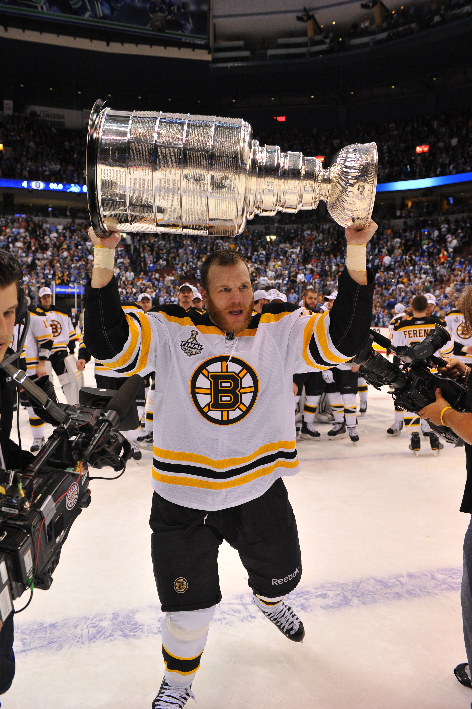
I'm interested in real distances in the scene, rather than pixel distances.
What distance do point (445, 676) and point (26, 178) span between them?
28614 mm

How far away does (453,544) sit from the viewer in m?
3.39

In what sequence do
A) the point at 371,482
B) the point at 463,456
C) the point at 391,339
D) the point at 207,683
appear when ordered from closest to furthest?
the point at 207,683 < the point at 371,482 < the point at 463,456 < the point at 391,339

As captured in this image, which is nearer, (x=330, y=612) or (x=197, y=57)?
(x=330, y=612)

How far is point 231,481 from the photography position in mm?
1924

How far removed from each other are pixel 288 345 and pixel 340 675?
60.0 inches

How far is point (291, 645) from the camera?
2.36 m

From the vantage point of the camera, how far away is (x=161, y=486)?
1.94 meters

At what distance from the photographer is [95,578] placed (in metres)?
2.92

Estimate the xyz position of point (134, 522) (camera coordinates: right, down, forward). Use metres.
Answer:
(-0.80, 1.32, 3.73)

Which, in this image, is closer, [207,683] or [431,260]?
[207,683]

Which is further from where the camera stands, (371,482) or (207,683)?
(371,482)

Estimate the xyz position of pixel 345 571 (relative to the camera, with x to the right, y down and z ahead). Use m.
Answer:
(0.71, 1.40, 3.04)

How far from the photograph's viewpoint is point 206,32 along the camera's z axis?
22.3 m

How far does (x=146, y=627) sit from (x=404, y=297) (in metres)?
17.9

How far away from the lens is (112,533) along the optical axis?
3537 millimetres

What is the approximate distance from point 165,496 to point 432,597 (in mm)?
1867

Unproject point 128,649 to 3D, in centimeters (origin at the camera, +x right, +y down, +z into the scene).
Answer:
(-52, 144, 230)

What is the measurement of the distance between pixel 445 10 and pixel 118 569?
24791mm

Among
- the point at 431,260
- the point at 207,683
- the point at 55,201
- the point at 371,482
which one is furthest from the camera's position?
the point at 55,201

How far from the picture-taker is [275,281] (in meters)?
21.8

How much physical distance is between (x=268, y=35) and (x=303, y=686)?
30.1m

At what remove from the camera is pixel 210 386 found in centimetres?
190
